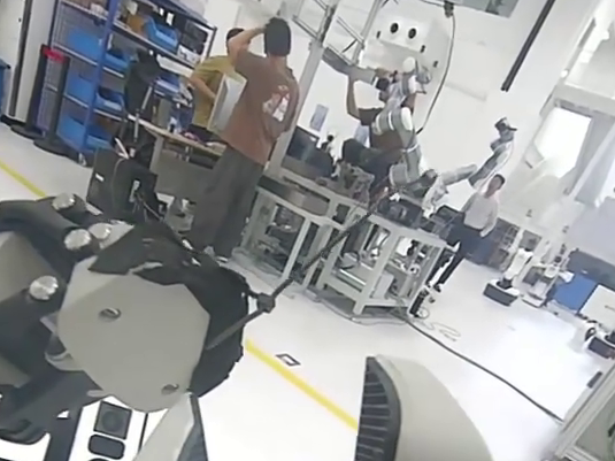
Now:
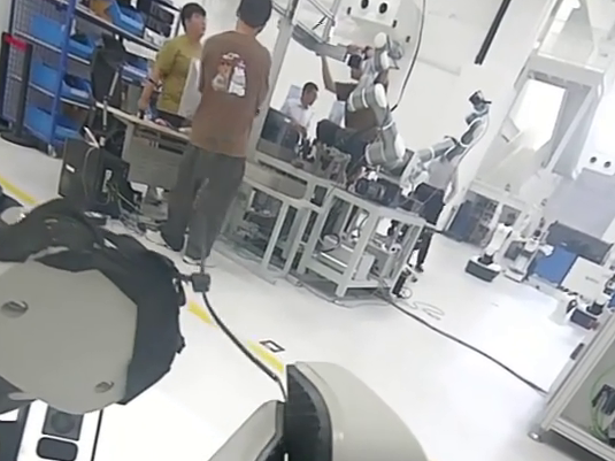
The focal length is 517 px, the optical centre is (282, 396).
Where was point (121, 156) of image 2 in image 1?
[149, 168]
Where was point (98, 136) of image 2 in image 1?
[128, 147]
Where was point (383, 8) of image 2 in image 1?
[412, 33]
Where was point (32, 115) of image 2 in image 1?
[65, 124]
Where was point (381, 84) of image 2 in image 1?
[407, 107]
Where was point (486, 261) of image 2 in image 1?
[505, 285]
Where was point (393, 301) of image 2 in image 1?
[410, 321]
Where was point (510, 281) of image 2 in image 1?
[529, 306]
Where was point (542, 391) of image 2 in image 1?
[557, 418]
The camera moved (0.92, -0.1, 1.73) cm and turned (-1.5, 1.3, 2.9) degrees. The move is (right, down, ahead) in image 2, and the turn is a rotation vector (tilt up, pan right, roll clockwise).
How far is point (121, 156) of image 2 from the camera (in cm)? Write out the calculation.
Same point in image 1: (149, 168)
Lens distortion: small
Without the rotation = (149, 168) rotated by (1.5, -1.3, -2.9) degrees = (123, 158)
Shift in x = 123 - 121 = 2 px, too small to triangulate
Depth: about 385.3 cm
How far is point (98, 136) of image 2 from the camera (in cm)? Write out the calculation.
Same point in image 1: (128, 147)
Lens distortion: small
Without the rotation = (128, 147) rotated by (1.5, -1.3, -2.9) degrees = (100, 137)
Shift in x = 100 - 98 = 2 px, too small to triangulate
Depth: about 383.5 cm
